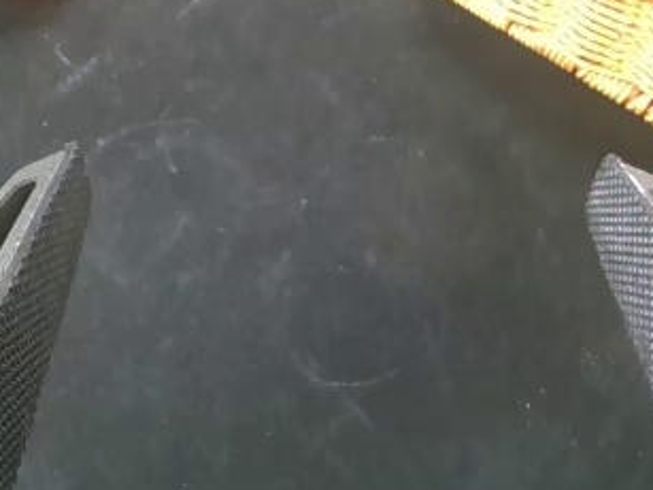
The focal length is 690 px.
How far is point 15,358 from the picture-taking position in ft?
0.311

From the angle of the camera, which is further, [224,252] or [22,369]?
[224,252]

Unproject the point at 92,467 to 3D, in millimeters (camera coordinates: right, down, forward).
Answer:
(-85, 80, 250)

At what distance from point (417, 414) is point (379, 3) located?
171mm

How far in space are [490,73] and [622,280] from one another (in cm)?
17.7

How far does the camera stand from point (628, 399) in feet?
0.773

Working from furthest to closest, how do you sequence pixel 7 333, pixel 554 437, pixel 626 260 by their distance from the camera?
pixel 554 437
pixel 626 260
pixel 7 333

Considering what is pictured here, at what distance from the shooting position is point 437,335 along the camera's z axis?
9.85 inches

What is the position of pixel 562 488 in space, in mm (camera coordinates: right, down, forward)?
(75, 78, 230)

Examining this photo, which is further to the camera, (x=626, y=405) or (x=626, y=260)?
(x=626, y=405)

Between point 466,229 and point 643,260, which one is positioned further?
point 466,229

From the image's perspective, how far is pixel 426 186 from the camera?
0.877 ft

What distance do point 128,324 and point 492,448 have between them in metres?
0.139

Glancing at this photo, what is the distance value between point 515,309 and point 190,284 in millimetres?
121

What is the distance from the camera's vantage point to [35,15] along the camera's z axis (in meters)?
0.320

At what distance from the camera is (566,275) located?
251 millimetres

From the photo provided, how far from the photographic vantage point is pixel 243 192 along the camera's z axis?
0.276 metres

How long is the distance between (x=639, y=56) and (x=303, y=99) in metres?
0.126

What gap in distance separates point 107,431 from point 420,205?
143mm

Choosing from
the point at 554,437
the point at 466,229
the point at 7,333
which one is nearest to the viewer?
the point at 7,333

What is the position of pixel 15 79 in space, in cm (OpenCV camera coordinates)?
(-14.5, -7.7, 30.9)

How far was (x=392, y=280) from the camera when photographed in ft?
0.847

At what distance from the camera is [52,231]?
109mm
